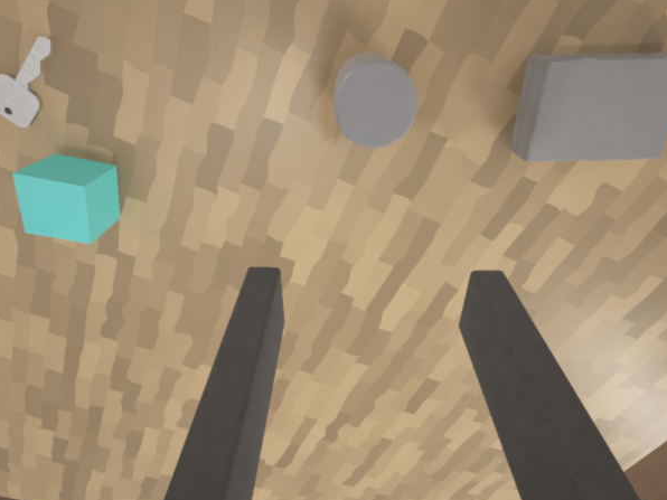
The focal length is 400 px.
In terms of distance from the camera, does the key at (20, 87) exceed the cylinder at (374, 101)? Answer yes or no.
yes

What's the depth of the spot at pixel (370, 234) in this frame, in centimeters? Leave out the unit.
25.7

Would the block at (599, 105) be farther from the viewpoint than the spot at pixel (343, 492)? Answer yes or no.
no

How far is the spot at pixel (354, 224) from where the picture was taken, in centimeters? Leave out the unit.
25.4

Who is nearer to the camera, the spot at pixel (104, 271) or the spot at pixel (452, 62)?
spot at pixel (452, 62)

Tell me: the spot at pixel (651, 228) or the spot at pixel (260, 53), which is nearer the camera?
spot at pixel (260, 53)

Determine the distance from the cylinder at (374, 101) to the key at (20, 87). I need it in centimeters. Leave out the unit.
18.9

